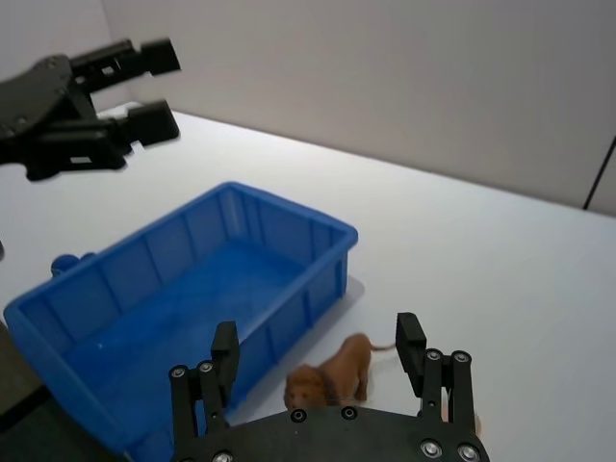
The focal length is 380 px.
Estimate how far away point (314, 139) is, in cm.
66.4
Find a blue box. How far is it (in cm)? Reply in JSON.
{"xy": [290, 206], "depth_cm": 38.3}
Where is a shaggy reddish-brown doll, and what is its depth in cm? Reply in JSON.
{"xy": [329, 376], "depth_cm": 24.1}
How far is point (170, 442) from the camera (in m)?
0.24
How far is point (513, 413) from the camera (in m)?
0.27
